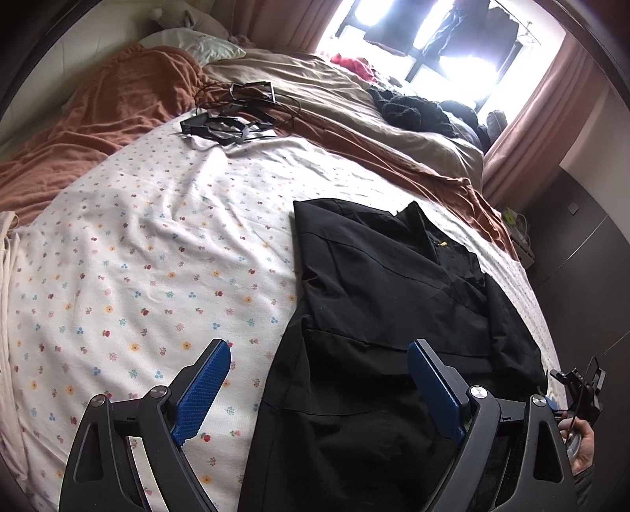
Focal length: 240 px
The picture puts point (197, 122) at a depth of 39.0 cm.
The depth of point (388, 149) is 63.4 cm.
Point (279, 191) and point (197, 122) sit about 26.9 cm from each other.
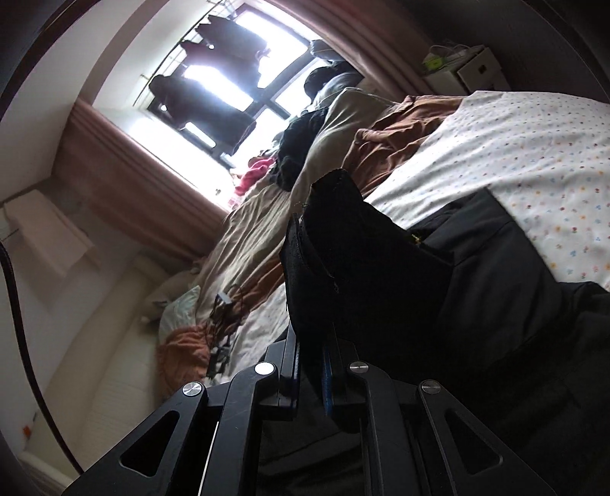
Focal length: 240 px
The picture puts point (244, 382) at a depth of 6.9 cm.
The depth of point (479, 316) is 18.2 cm.
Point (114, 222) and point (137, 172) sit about 46.2 cm from each other.
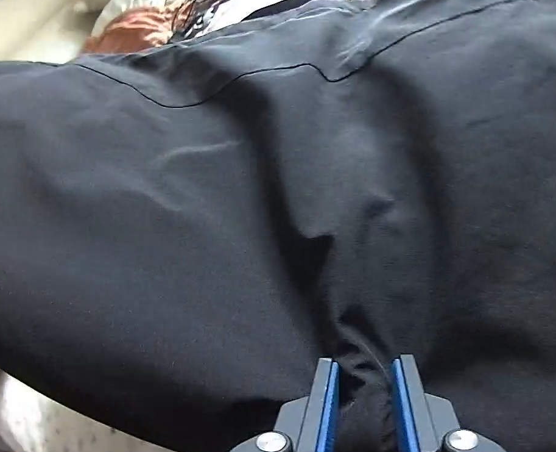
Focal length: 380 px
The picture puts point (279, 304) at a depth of 13.3 cm.
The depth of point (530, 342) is 8.7 cm.
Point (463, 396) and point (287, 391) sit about 5.6 cm from each other.
